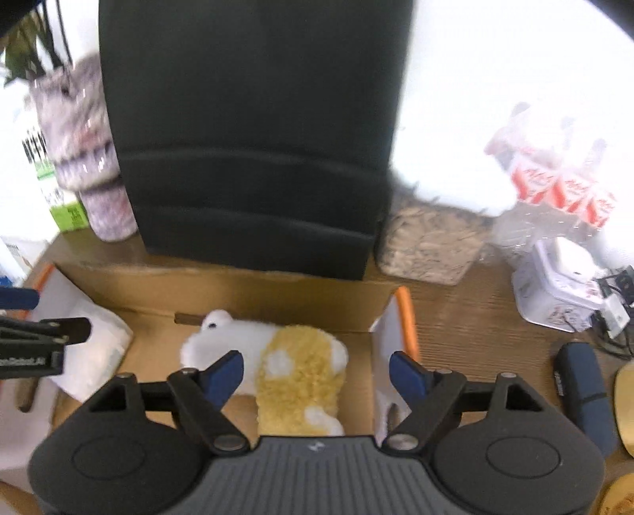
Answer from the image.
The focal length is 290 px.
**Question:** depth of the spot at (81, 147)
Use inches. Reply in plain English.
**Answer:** Looking through the camera, the spot at (81, 147) is about 7.9 inches away.

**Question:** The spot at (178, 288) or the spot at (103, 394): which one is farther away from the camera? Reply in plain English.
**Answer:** In this photo, of the spot at (178, 288) and the spot at (103, 394), the more distant one is the spot at (178, 288).

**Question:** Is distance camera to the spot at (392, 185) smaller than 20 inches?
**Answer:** yes

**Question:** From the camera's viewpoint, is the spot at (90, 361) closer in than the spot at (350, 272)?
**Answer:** yes

